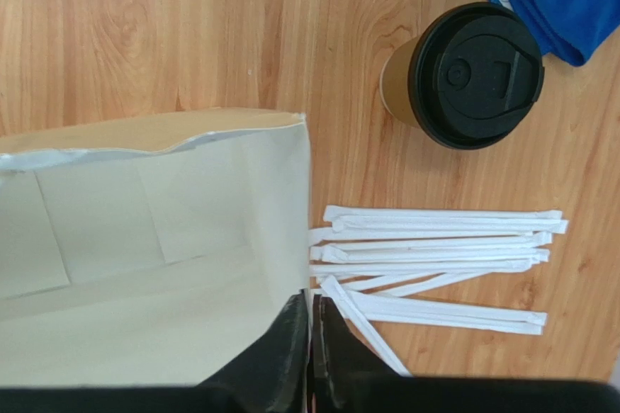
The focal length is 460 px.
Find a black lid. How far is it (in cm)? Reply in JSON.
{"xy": [477, 71], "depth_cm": 27.7}
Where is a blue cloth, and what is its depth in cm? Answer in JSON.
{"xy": [572, 23], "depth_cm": 36.4}
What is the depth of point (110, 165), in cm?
33.2
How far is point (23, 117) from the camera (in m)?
0.316
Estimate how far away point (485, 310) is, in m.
0.462
